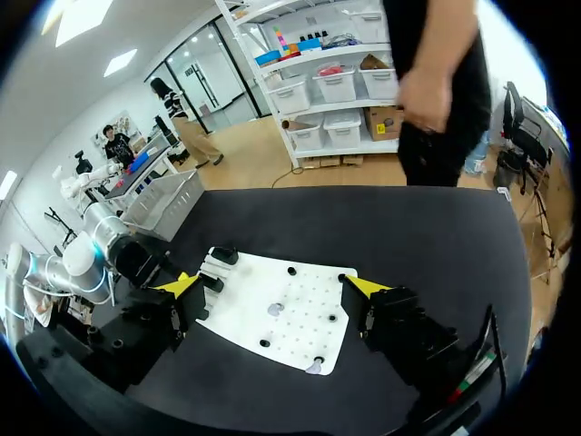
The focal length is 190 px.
Prompt: How far is point (162,231) beyond point (369,191) as seen from the camera, in cm?
Response: Roughly 10.8 centimetres

Prompt: How far is point (141,242) beyond point (227,281) as seen from the camera, in cm?
Response: Roughly 23.8 centimetres

Prompt: How far is point (345,62) beyond point (353,191) as seen from the camera, in cm?
Response: Roughly 82.3 centimetres

